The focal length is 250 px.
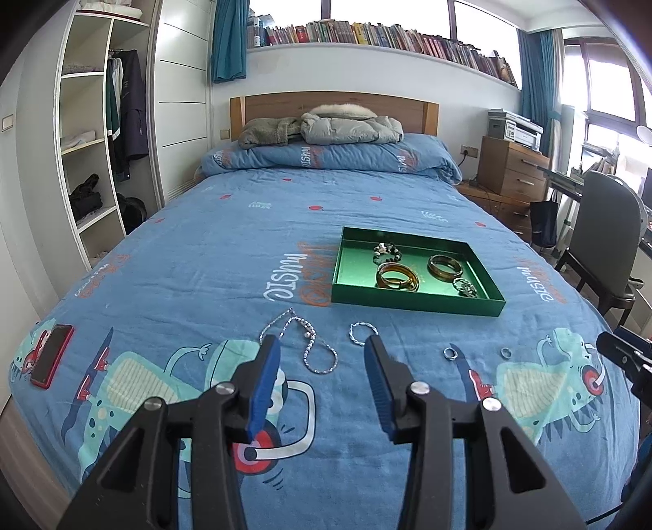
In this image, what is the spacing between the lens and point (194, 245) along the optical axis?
55.3cm

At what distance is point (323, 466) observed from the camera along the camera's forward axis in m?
0.20

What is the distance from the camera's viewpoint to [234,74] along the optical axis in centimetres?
131.7

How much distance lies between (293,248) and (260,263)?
85 mm

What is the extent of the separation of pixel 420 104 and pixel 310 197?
1385 mm

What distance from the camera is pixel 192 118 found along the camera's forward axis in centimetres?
137.7

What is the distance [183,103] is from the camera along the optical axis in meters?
1.22

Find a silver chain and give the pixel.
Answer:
(312, 337)

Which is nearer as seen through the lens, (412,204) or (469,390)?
(469,390)

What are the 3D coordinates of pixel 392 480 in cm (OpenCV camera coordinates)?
(6.9, 20.2, 17.7)

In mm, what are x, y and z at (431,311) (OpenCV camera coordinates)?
(172, 58, 367)

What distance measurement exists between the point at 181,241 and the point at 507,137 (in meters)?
2.09

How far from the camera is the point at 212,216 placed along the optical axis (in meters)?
0.71

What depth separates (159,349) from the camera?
299mm

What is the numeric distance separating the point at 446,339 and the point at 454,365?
4.4 centimetres

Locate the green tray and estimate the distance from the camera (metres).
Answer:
(416, 301), 0.362 metres

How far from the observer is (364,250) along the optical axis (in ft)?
1.71

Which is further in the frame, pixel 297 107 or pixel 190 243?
pixel 297 107

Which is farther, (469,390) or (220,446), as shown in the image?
(469,390)
